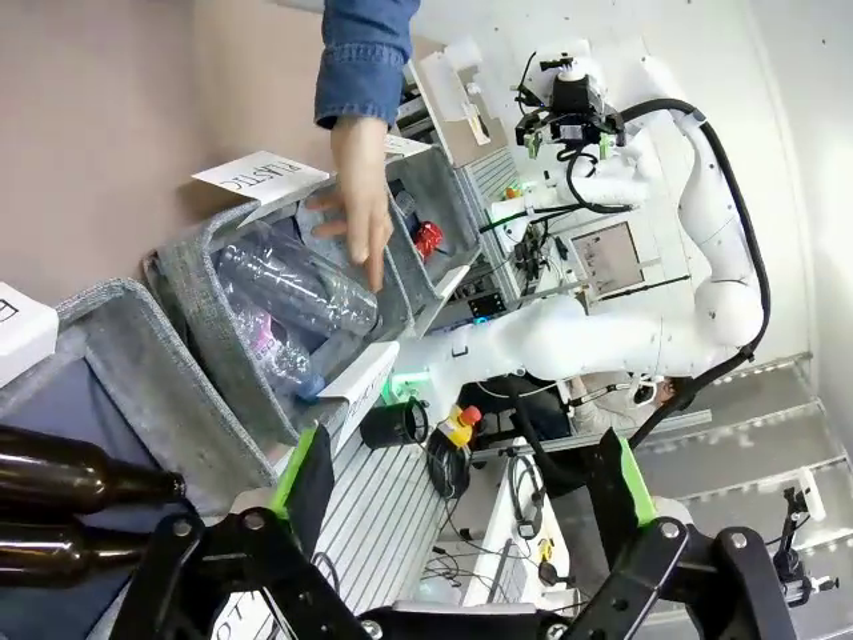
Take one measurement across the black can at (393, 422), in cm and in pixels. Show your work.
Actual size ≈ 7.1 cm
Endpoints: (391, 406), (396, 444)
Size in pixels = √((396 - 391)² + (444 - 406)²) = 38 px
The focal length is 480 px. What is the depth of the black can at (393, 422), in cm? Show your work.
Depth = focal length × actual size / size in pixels = 480 × 7.1 / 38 = 89.7 cm
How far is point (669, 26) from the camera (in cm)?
225.3
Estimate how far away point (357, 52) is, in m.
0.433
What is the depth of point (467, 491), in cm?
113.6
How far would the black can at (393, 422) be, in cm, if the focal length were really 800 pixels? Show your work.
Depth = focal length × actual size / size in pixels = 800 × 7.1 / 38 = 149.5 cm
